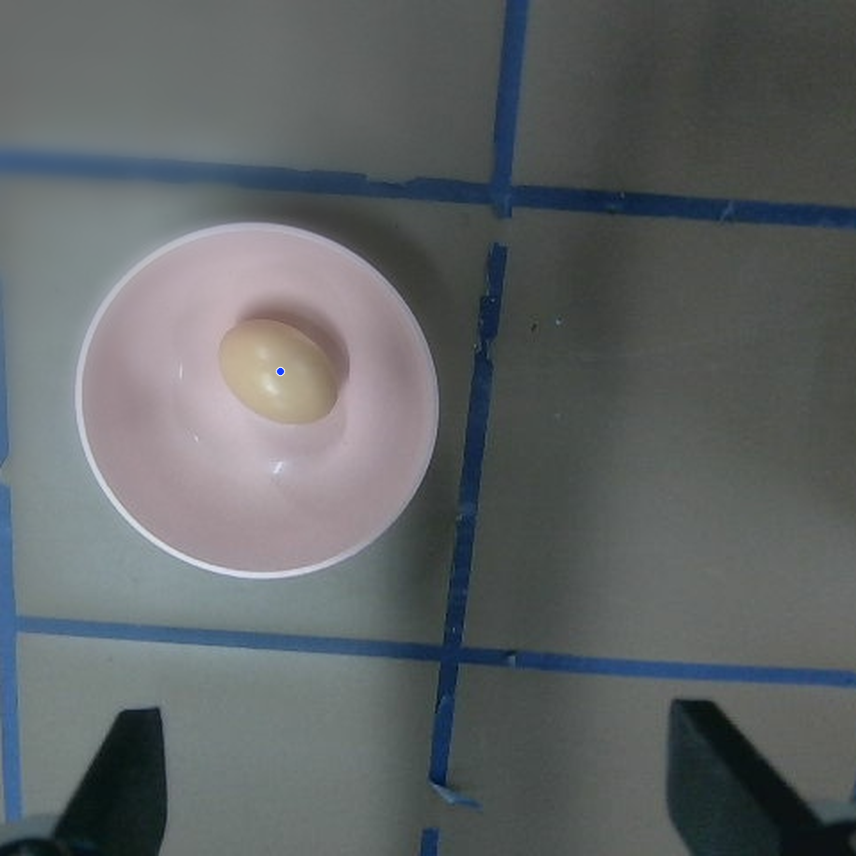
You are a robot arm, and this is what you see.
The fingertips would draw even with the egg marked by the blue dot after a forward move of 18.3 centimetres.
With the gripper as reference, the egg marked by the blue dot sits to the left.
